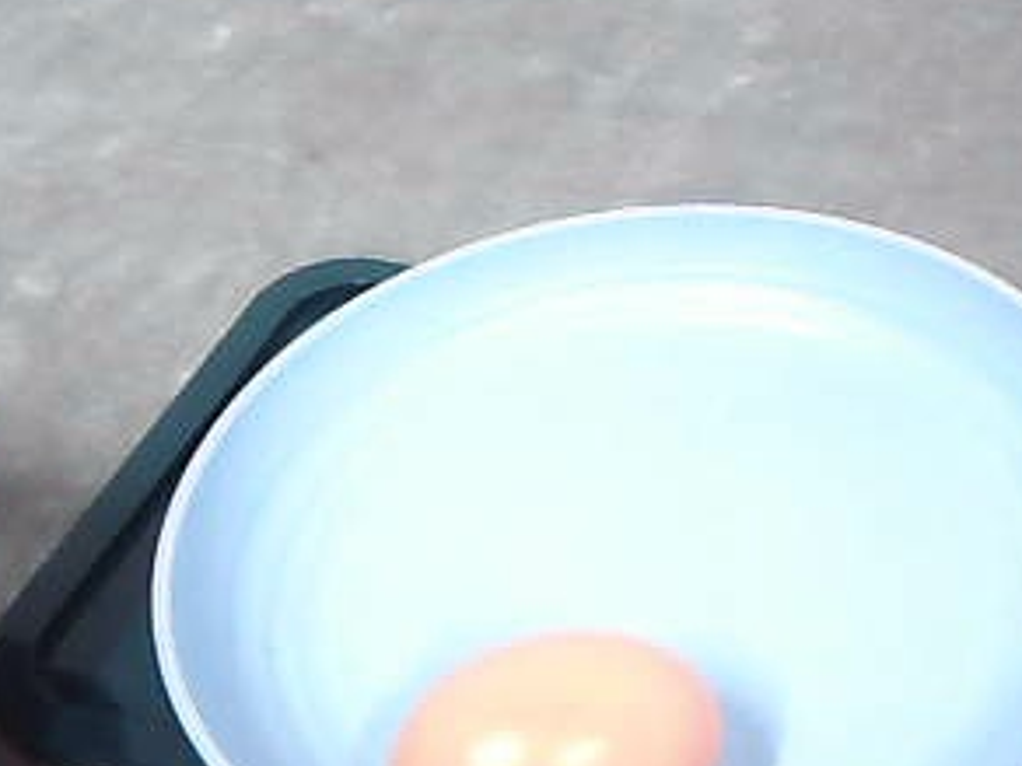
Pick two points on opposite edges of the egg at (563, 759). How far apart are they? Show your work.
Actual span ≈ 5.6 cm
Edges: (393, 759), (719, 759)
Span in the image = 719 - 393 = 326 px
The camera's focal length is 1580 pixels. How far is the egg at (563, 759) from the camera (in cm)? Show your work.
Depth = focal length × actual span / span in the image = 1580 × 5.6 / 326 = 27.1 cm
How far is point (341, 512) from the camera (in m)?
0.35
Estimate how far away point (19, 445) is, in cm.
40.1
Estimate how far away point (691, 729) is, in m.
0.27
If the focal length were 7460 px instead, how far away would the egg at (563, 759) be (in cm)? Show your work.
Depth = focal length × actual span / span in the image = 7460 × 5.6 / 326 = 128.1 cm
